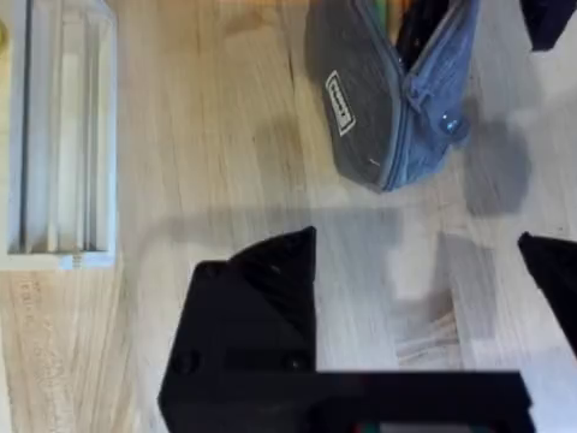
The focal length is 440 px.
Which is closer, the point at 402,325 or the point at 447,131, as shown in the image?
the point at 447,131

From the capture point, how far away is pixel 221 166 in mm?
326

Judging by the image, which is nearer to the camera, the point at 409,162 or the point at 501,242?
the point at 409,162

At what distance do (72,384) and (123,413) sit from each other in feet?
0.137

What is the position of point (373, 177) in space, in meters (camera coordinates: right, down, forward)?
(0.054, -0.025, 0.274)

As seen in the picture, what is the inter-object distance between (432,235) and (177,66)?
22.6 centimetres

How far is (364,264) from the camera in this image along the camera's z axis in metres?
0.313

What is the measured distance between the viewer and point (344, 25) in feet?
0.848

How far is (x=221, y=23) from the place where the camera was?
0.334 meters

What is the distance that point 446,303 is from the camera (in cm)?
30.7

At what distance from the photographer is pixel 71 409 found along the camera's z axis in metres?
0.321

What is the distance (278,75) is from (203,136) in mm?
72

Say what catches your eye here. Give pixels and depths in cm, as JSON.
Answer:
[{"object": "pale grooved tray", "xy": [58, 132], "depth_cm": 30.2}]

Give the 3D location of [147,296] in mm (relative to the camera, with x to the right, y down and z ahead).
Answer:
(-101, 58, 322)

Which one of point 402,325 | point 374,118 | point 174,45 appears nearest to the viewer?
point 374,118

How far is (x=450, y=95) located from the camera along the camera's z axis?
0.823 ft

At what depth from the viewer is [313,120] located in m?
0.323

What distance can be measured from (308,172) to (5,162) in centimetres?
19.0
